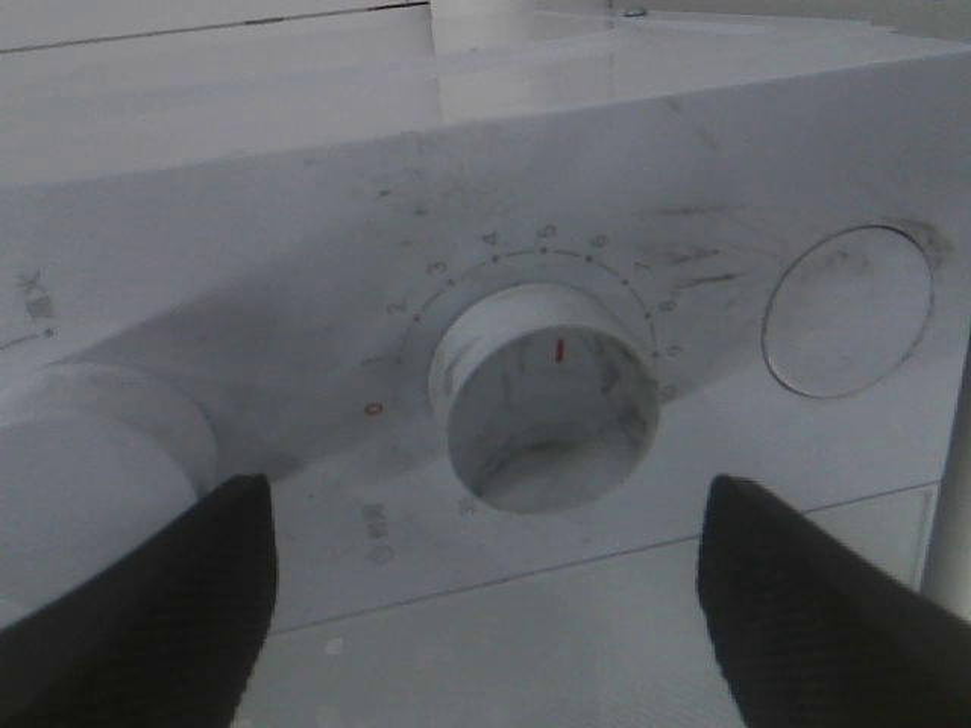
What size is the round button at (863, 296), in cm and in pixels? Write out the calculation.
True size ≈ 3.6 cm
Opposite edges: (779, 381), (917, 243)
Apparent size = √((917 - 779)² + (381 - 243)²) = 195 px
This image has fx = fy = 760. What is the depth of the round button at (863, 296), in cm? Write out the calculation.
Distance from the camera = focal length · true size / apparent size = 760 · 3.6 / 195 = 14.0 cm
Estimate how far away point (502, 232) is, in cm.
12.6
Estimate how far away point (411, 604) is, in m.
0.15
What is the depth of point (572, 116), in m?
0.12
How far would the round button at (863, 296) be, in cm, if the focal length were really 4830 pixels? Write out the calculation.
Distance from the camera = focal length · true size / apparent size = 4830 · 3.6 / 195 = 89.2 cm
